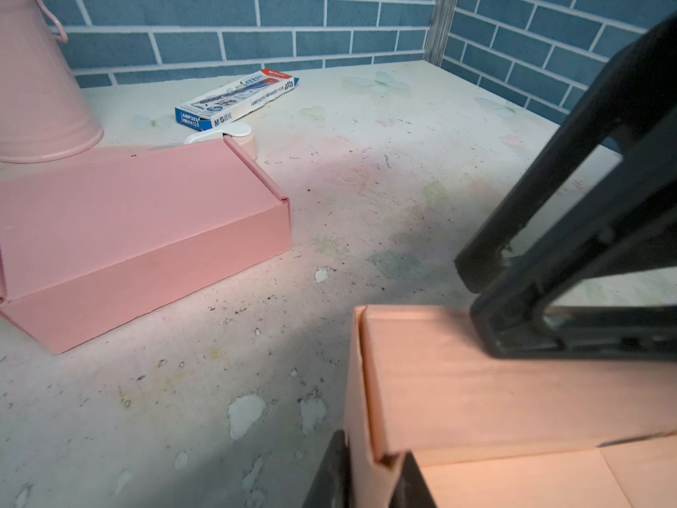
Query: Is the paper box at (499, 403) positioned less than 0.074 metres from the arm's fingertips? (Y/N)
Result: Y
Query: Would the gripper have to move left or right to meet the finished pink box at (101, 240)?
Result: left
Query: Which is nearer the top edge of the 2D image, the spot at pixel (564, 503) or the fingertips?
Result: the fingertips
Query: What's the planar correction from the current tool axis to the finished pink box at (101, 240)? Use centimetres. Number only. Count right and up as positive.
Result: -14.7, 3.4
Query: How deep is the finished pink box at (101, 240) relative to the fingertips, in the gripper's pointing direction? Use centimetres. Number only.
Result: 9.3
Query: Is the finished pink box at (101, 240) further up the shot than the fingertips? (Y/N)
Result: Y
